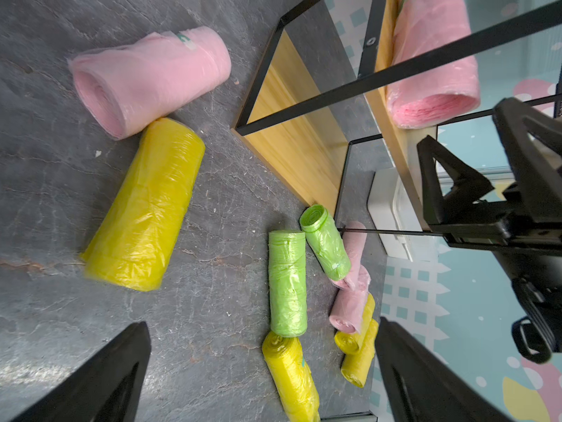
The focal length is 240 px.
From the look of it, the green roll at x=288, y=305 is 31.7cm from the camera.
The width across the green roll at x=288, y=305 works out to 5.0cm.
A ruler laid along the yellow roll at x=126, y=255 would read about 12.8cm.
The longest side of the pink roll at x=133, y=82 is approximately 13.9cm.
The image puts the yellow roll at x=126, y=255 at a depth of 17.2cm.
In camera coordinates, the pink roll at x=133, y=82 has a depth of 17.5cm.
